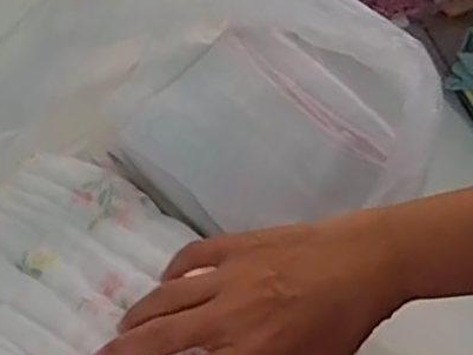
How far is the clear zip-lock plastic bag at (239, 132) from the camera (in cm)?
42.4
